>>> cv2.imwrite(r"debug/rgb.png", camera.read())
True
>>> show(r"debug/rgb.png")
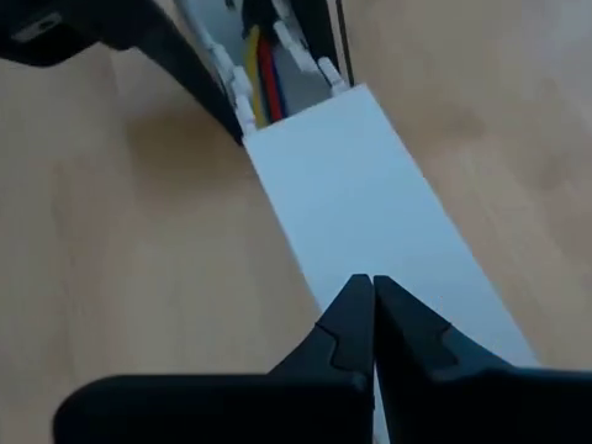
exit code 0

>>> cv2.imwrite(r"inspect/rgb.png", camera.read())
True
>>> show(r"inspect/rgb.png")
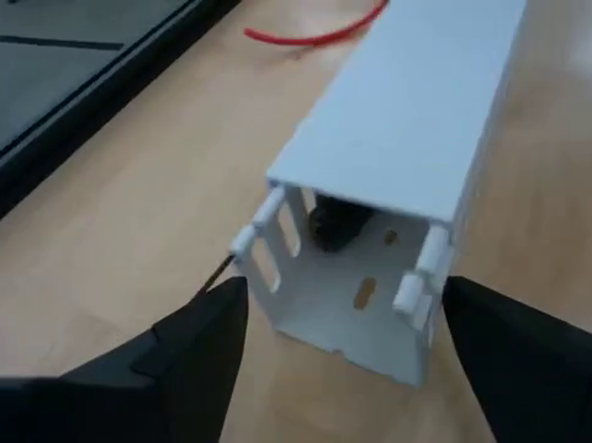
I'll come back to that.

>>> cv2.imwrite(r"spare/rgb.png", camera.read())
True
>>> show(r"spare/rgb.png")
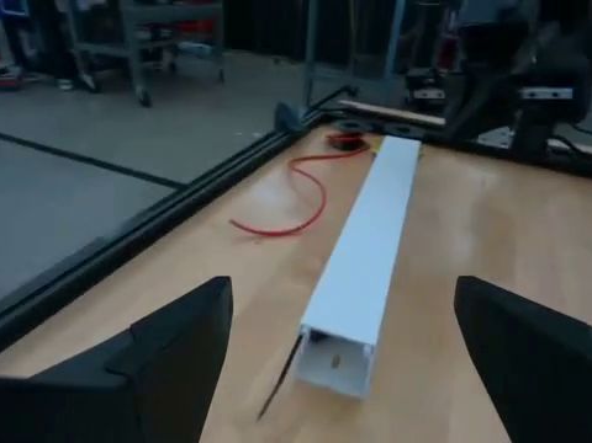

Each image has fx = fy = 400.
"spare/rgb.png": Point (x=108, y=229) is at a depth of 1.696 m.
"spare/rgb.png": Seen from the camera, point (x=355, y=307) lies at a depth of 0.272 m.
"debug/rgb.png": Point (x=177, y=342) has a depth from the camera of 0.180 m.
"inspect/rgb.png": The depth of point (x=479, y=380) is 0.087 m.
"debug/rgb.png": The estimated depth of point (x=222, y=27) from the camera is 0.186 m.
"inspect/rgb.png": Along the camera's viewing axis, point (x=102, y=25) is 2.220 m out.
